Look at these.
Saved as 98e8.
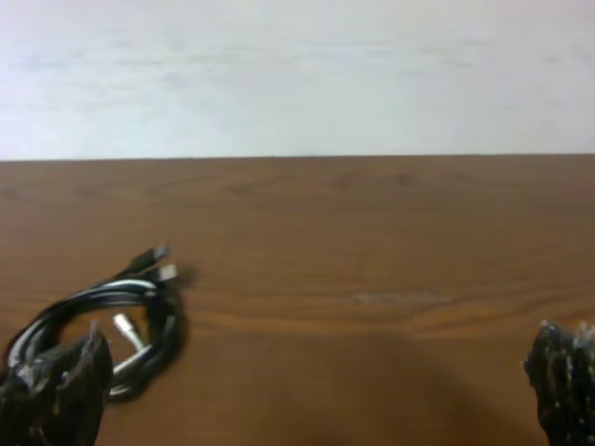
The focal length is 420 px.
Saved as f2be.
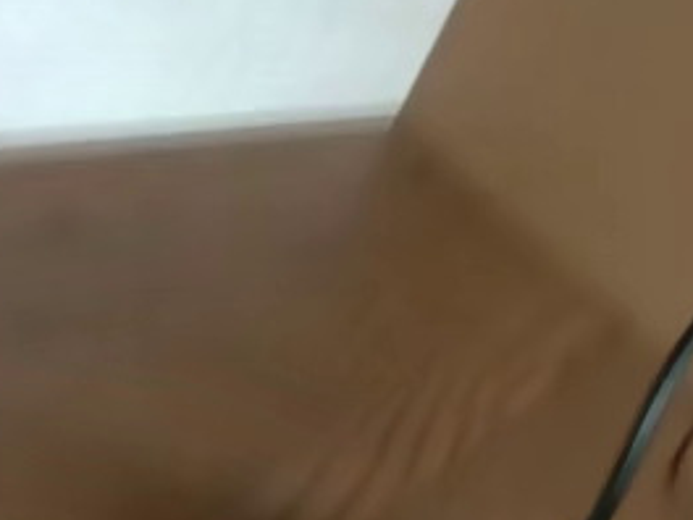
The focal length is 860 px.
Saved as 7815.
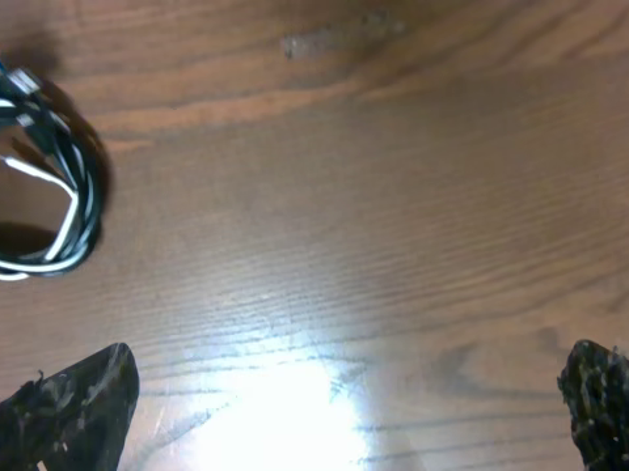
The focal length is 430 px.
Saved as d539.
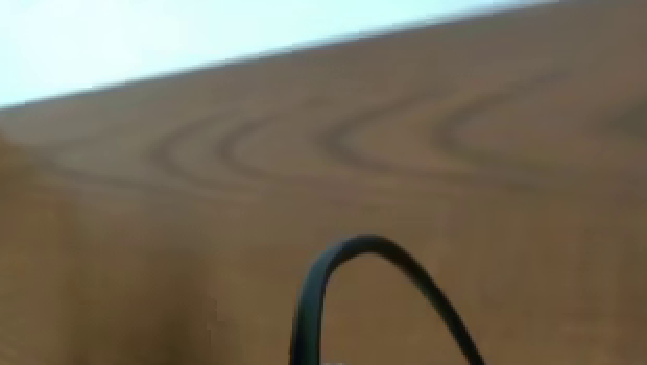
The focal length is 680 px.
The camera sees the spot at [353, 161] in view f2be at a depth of 83.5 cm.
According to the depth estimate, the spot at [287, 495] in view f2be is 48.2 cm from the camera.
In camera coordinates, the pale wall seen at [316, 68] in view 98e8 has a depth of 54.2 cm.
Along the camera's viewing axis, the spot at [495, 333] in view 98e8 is 30.9 cm out.
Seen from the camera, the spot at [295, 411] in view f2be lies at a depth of 53.8 cm.
